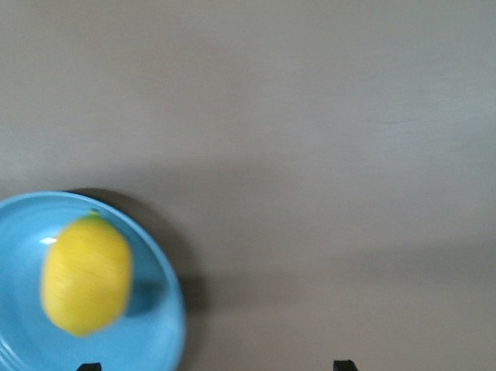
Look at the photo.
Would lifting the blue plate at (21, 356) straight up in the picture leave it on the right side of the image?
No
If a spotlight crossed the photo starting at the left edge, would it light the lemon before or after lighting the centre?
Before
